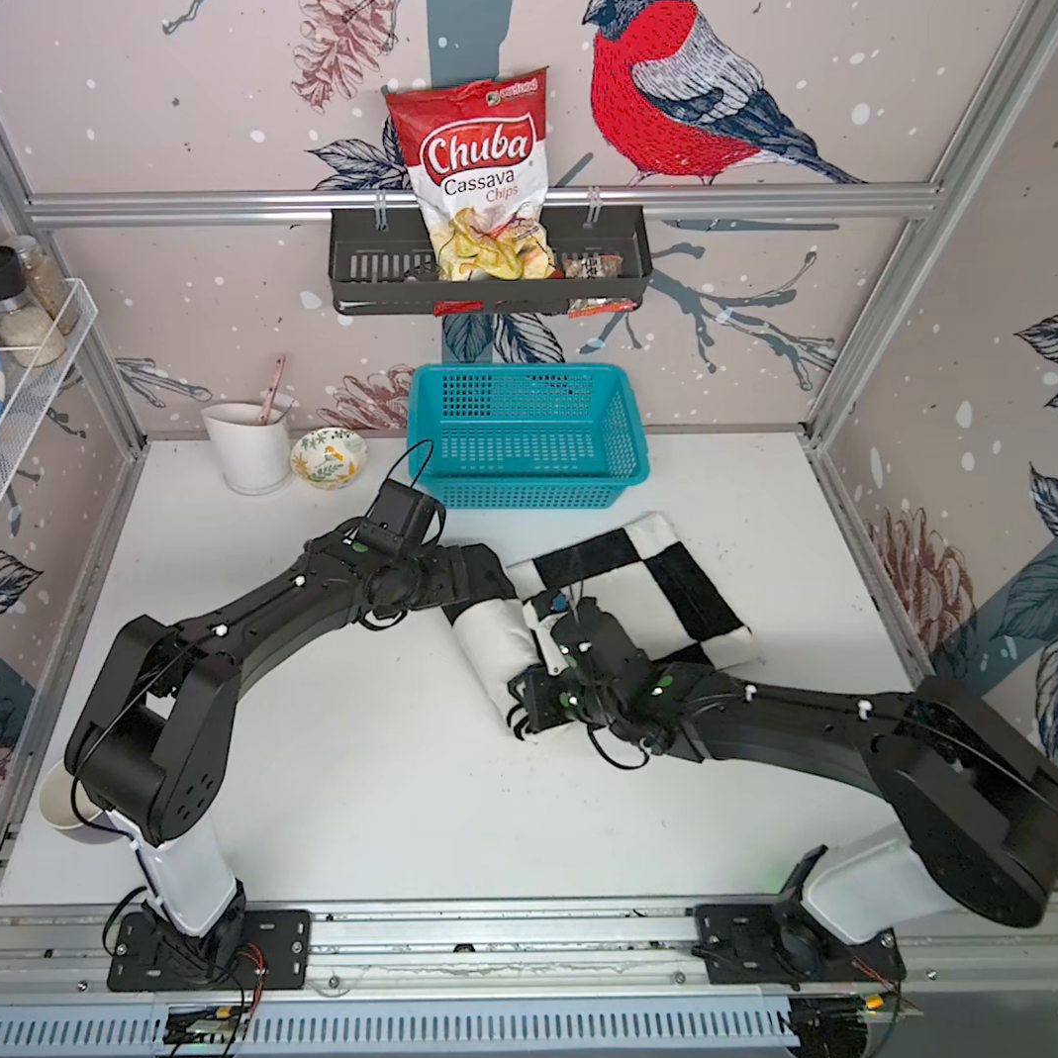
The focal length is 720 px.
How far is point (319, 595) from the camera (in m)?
0.605
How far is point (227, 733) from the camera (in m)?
0.499
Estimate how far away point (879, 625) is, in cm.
100.1
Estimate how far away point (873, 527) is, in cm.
114.2
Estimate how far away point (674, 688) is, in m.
0.668
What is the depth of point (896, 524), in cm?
108.6
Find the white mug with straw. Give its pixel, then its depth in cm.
(249, 437), 106.2 cm
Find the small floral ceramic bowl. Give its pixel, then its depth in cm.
(330, 459), 119.0 cm
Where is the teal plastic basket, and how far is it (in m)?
(512, 436), 1.232 m
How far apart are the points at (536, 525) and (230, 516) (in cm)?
48.4
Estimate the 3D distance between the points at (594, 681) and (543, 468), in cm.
53.7
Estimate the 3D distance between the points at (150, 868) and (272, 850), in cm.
30.3
